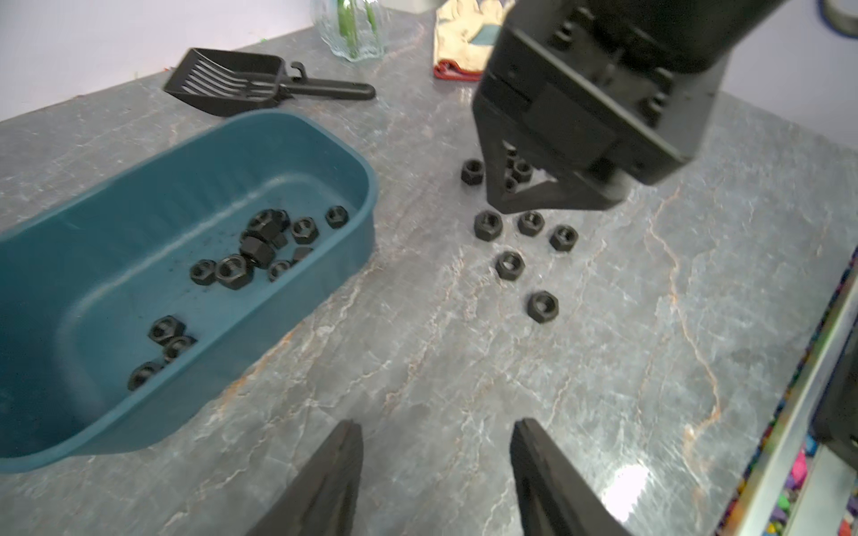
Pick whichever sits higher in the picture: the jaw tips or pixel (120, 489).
The jaw tips are higher in the picture.

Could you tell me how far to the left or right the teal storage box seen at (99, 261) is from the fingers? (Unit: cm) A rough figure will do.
Just about 26 centimeters to the left.

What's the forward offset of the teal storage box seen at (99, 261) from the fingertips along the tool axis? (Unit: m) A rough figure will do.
Close to 0.15 meters.

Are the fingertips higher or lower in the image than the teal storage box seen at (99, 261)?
The fingertips are lower in the image.

